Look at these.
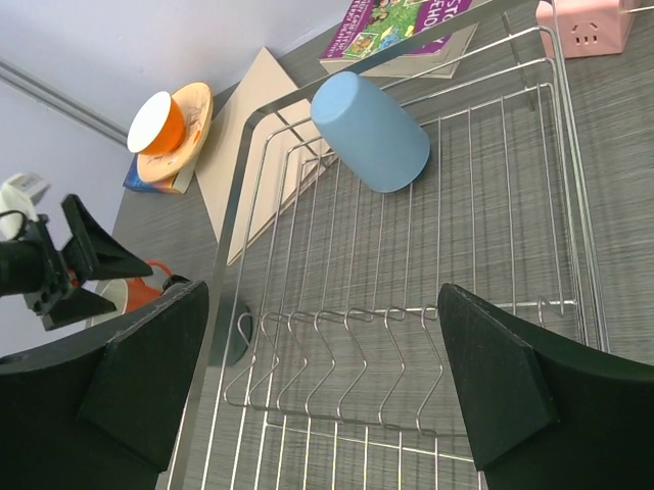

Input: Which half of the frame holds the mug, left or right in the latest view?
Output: left
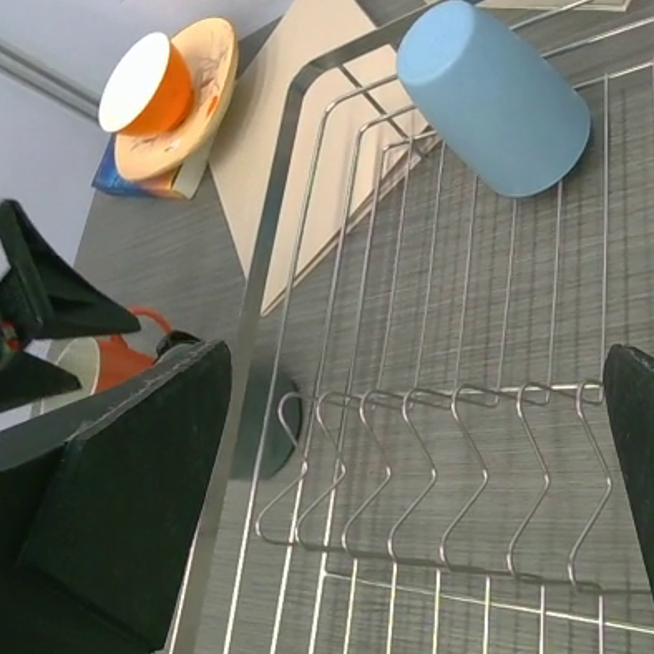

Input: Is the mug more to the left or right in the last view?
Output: left
